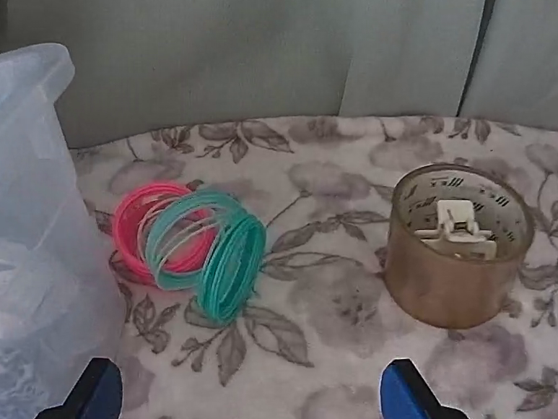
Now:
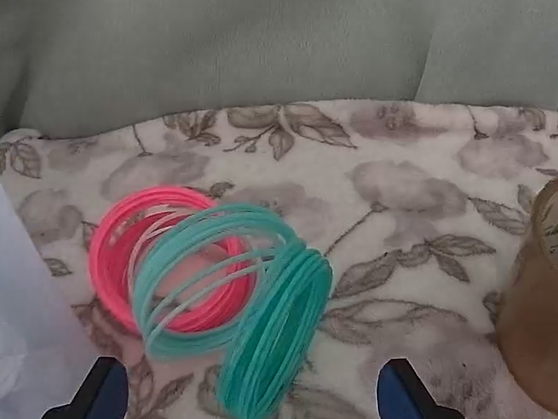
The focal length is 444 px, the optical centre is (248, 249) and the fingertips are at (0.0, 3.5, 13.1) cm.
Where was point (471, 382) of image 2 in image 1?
[362, 301]
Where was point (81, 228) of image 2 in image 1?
[94, 215]
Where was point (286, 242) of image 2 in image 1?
[234, 213]
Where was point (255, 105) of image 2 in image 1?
[219, 122]
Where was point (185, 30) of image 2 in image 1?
[166, 68]
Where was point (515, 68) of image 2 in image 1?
[414, 86]
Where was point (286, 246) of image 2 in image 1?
[234, 215]
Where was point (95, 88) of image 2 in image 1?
[98, 110]
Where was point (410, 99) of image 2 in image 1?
[335, 114]
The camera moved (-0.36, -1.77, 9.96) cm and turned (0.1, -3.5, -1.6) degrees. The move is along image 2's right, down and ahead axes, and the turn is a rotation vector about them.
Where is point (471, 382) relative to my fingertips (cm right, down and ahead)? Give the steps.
In image 1: (362, 301)
Lens distortion: too large to triangulate
Depth by eye: about 14.9 cm
Right of the camera: about 8.5 cm
Down from the camera: about 5.1 cm
Offset = (right, down, depth) - fingertips = (8.5, 5.1, 14.9) - (0.0, 3.5, 13.1) = (8.5, 1.6, 1.8) cm
Would closing now pinch that exact spot? no
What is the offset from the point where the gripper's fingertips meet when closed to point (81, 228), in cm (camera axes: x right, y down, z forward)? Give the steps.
In image 1: (94, 215)
Lens distortion: small
Corrected for the turn = (94, 215) rotated by (-0.1, 3.5, 1.6) degrees = (125, 213)
Shift in x = 125 - 81 = 44 px
Pixels from centre = 125 - 248 = -123 px
Depth = (focal length * move right - pixels from centre * move ahead) / shift = (444 * (-0.36) - (-123) * 9.96) / 44 = (-159.84 - (-1225.08)) / 44 = 1065.24 / 44 = 24.2 cm
Right of the camera: about -9.7 cm
Down from the camera: about -1.2 cm
Offset = (right, down, depth) - fingertips = (-9.7, -1.2, 24.2) - (0.0, 3.5, 13.1) = (-9.7, -4.7, 11.1) cm
Would closing now pinch that exact spot? no
